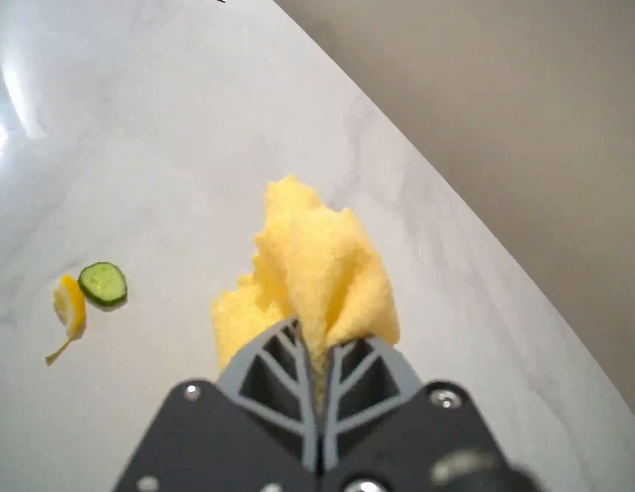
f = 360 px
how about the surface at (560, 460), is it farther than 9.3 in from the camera Yes
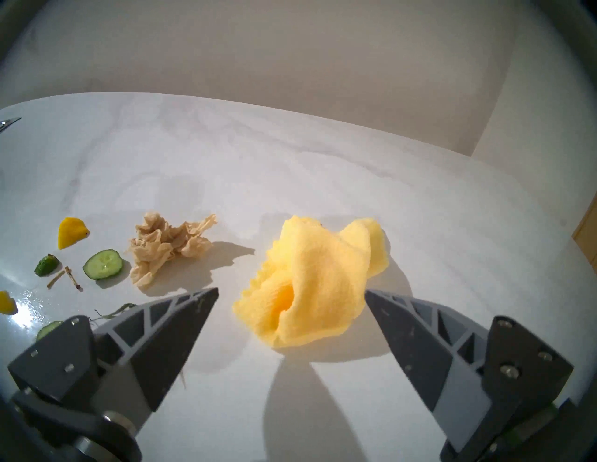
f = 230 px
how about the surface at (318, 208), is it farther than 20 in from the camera No
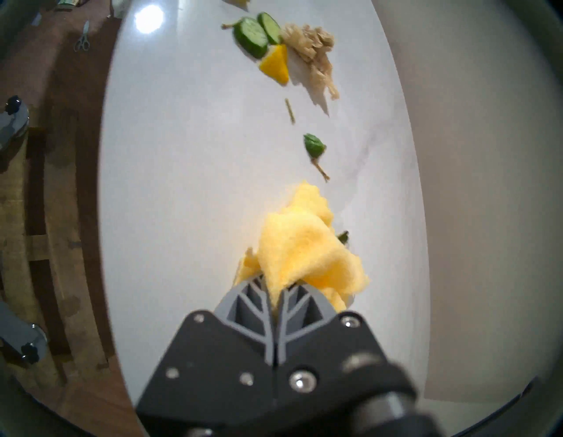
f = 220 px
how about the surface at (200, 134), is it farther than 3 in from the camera Yes
